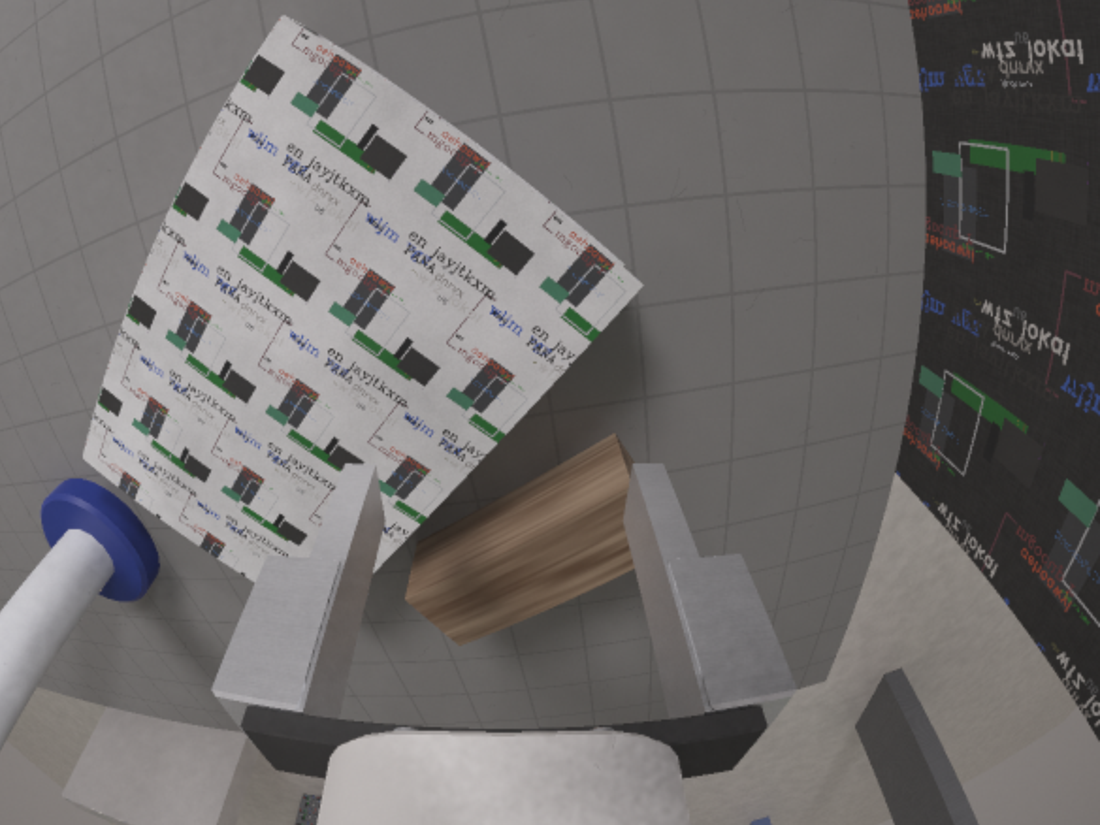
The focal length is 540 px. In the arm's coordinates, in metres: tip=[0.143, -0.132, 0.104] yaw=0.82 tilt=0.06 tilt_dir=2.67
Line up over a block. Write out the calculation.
Block: at (528, 547)
Spot straight below the gripper: (506, 397)
Gap right in the picture: about 0.009 m
Gap up in the picture: about -0.048 m
Picture right, in the arm's axes = (cos(yaw), sin(yaw)) = (cos(0.82), sin(0.82)) = (0.682, 0.731)
Picture up, in the arm's axes = (-sin(yaw), cos(yaw)) = (-0.731, 0.682)
Move = gap right * picture right + gap up * picture up = 0.009 * (0.682, 0.731) + (-0.048) * (-0.731, 0.682) = (0.041, -0.026) m
New position = tip + move = (0.143, -0.132) + (0.041, -0.026) = (0.184, -0.158) m
Length of the move = sqrt(0.041^2 + (-0.026)^2) = 0.049 m
Lined up already (within 0.02 m)? 0.049 >= 0.02, so no
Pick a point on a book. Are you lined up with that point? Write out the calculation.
Book: at (338, 311)
Spot straight below the gripper: (506, 397)
Gap right in the picture: about -0.058 m
Gap up in the picture: about 0.049 m
Picture right, in the arm's axes = (cos(yaw), sin(yaw)) = (cos(0.82), sin(0.82)) = (0.682, 0.731)
Picture up, in the arm's axes = (-sin(yaw), cos(yaw)) = (-0.731, 0.682)
Move = gap right * picture right + gap up * picture up = -0.058 * (0.682, 0.731) + 0.049 * (-0.731, 0.682) = (-0.075, -0.009) m
New position = tip + move = (0.143, -0.132) + (-0.075, -0.009) = (0.068, -0.141) m
Length of the move = sqrt((-0.075)^2 + (-0.009)^2) = 0.076 m
Lined up (within 0.02 m)? 0.076 >= 0.02, so no
